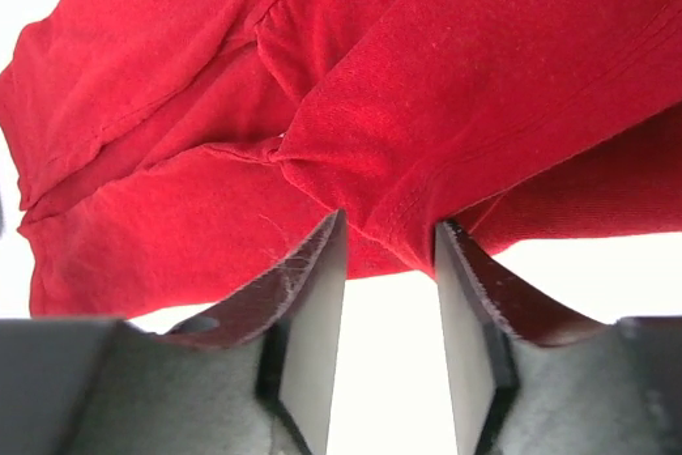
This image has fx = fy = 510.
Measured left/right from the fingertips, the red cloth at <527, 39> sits 4.3cm right.
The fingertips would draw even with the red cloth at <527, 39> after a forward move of 4.8cm.
